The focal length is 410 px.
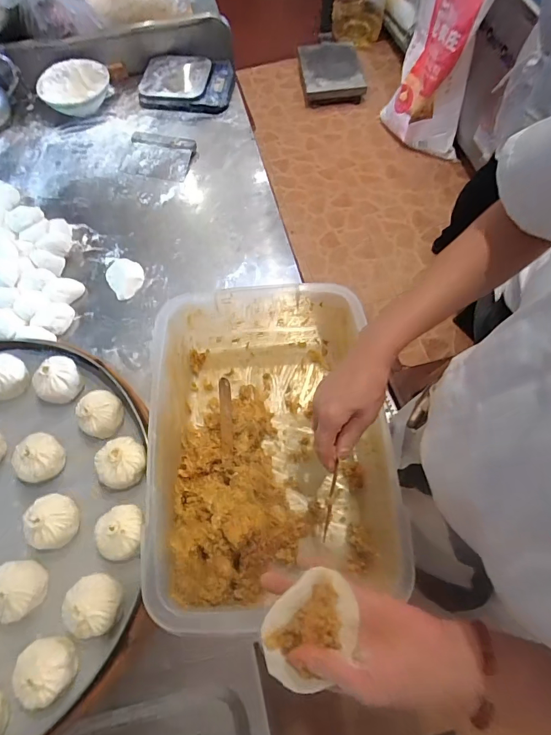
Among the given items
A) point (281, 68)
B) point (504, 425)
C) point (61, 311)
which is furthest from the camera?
point (281, 68)

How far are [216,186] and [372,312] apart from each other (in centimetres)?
92.5

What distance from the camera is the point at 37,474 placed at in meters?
0.503

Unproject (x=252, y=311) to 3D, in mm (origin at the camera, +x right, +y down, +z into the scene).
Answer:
(-34, -83, 602)

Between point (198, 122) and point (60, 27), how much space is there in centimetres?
36.3

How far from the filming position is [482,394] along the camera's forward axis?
0.307 metres

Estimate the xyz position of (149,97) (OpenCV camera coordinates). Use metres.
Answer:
(-0.288, -0.616, 0.921)

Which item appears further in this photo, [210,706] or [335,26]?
[335,26]

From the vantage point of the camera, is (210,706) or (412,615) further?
(210,706)

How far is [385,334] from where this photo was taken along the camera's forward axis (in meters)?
0.460

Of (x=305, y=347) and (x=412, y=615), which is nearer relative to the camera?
(x=412, y=615)

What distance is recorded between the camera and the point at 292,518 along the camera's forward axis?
574 mm

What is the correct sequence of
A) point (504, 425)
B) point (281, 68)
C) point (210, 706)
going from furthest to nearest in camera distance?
point (281, 68), point (210, 706), point (504, 425)

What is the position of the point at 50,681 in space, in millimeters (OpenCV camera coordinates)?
(-229, 318, 421)

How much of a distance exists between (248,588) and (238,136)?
0.881 metres

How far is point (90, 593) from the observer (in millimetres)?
446

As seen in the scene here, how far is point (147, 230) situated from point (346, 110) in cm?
191.6

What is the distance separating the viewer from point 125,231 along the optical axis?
0.790 m

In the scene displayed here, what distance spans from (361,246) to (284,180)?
0.500 m

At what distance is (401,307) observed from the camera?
1.507 feet

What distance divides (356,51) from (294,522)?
2572 millimetres

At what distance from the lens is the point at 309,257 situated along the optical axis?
1767mm

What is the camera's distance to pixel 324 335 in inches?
26.02
